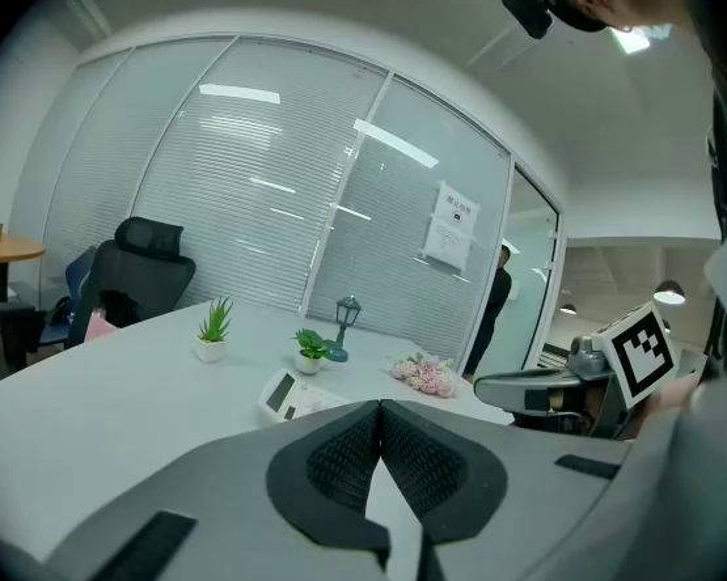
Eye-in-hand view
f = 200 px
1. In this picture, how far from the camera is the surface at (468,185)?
119.5 centimeters
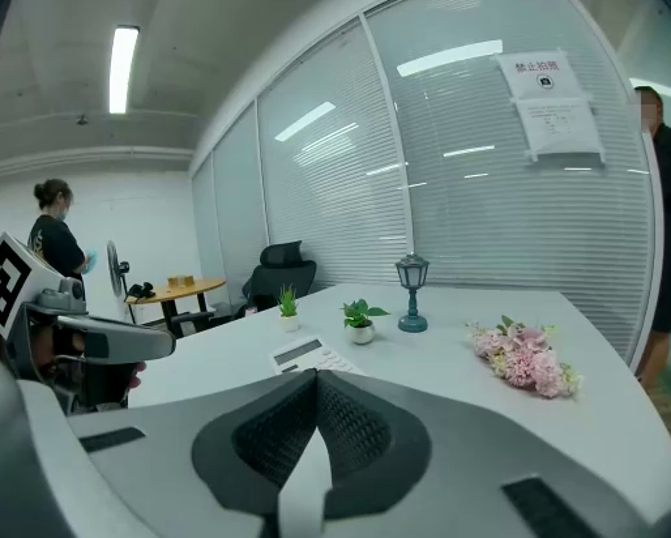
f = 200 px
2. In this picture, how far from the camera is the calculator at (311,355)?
35.5 centimeters
